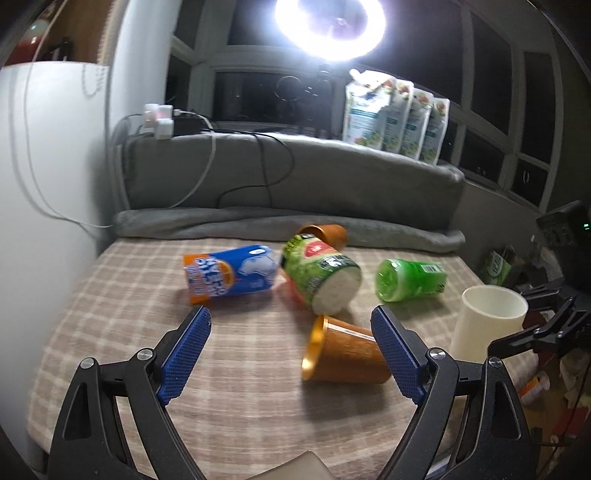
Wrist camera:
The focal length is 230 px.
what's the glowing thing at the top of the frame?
It's a ring-shaped light.

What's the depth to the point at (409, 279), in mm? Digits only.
294

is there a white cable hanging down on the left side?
Yes, a white cable hangs down on the left side.

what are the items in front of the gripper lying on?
They're lying on a beige and brown checked cloth.

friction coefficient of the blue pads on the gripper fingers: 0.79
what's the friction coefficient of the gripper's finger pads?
The finger pads have a friction coefficient of 0.79.

